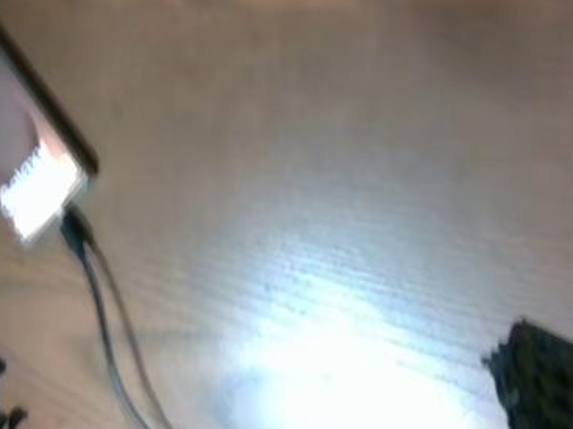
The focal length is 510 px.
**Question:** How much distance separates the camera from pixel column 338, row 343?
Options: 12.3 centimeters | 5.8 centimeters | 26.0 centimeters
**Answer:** 26.0 centimeters

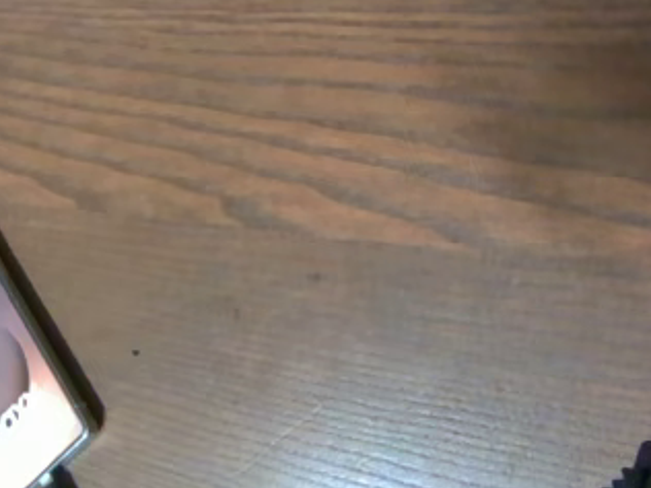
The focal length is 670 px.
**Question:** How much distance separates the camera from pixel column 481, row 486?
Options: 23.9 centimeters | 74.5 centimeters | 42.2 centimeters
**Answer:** 23.9 centimeters

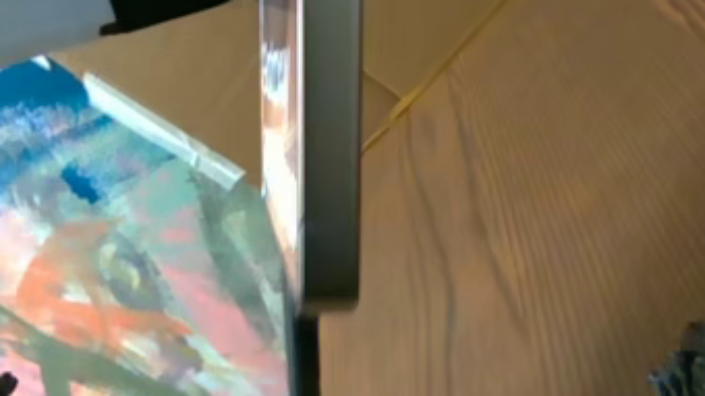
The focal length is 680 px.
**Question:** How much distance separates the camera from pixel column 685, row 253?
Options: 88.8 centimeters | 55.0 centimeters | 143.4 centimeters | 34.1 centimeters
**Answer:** 34.1 centimeters

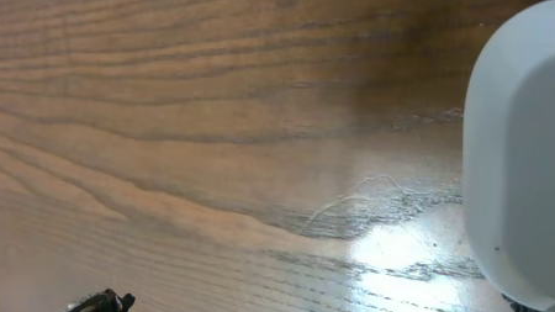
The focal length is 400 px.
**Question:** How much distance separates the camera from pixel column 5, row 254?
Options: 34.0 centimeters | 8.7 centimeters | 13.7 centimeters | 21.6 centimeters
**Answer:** 34.0 centimeters

